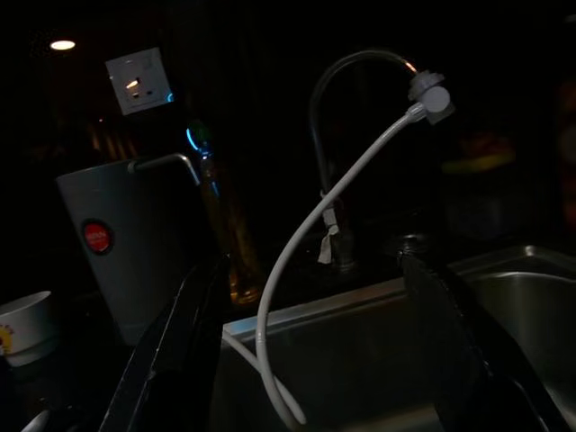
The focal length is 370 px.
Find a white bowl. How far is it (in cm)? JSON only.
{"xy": [29, 330], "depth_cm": 48.9}
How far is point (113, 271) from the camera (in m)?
0.446
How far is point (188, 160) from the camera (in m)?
0.379
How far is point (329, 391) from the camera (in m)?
0.494
